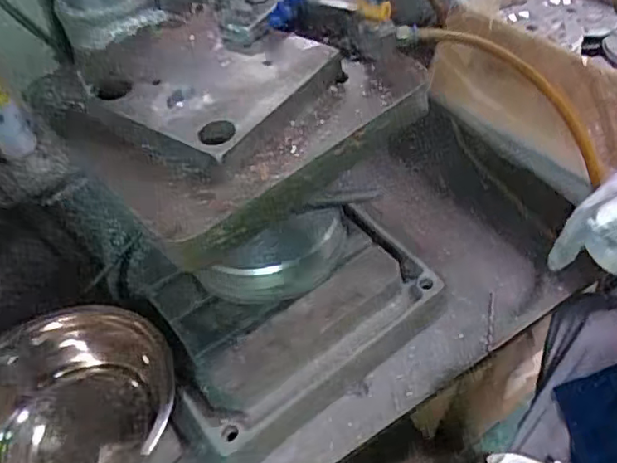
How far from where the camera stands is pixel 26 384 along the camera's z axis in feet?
2.112

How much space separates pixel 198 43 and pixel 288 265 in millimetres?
235

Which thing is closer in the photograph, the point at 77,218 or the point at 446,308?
the point at 446,308

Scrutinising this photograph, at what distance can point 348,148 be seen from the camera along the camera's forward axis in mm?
459

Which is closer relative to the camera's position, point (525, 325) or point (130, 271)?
point (525, 325)

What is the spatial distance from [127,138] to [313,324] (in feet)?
0.919

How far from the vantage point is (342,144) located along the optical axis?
0.450 m

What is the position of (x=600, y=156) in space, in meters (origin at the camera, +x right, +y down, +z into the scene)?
(0.321, -0.082, 0.606)

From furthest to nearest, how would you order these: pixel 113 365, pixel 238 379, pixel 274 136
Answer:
pixel 113 365 > pixel 238 379 > pixel 274 136

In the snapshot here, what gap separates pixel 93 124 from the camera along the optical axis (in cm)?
48.7

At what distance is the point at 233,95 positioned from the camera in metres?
0.449

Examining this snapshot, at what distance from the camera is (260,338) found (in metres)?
0.621

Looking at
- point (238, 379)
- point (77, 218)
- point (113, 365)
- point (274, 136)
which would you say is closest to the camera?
point (274, 136)

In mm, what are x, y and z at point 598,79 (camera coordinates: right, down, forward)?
(324, -171, 615)

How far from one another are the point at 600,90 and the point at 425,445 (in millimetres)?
656

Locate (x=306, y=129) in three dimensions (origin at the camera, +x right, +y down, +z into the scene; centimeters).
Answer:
(-0.1, -8.0, 45.7)

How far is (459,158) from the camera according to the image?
0.757 meters

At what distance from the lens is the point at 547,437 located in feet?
1.881

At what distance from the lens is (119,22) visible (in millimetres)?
610

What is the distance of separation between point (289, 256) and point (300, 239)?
0.94 inches

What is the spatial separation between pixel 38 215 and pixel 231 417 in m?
0.445

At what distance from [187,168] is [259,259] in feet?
0.605
